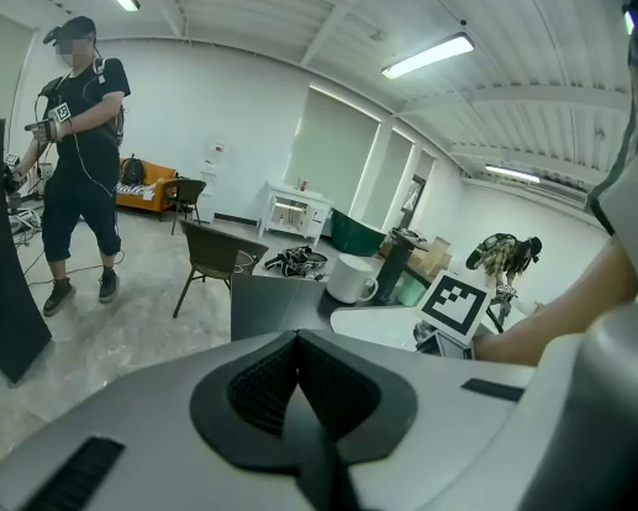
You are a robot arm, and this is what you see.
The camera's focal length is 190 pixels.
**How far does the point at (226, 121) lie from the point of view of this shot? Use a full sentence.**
The point at (226, 121) sits 2.110 m from the camera.

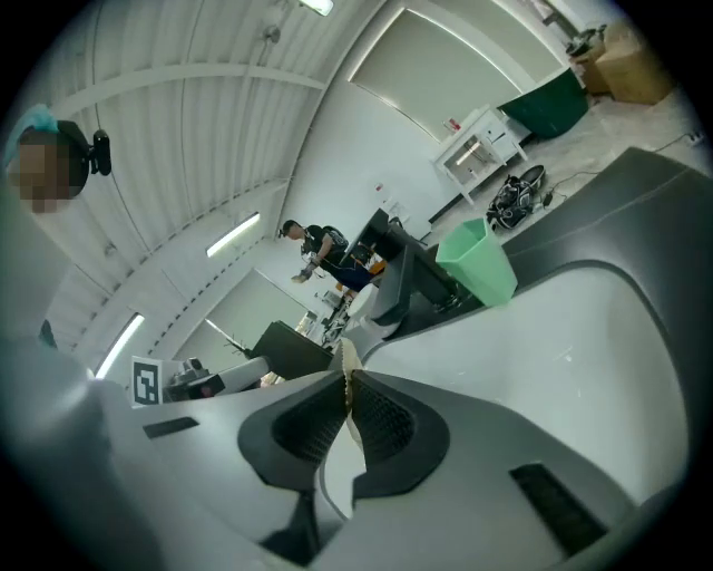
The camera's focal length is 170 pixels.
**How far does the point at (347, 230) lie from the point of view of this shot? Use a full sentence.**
The point at (347, 230) sits 3.439 m from the camera.

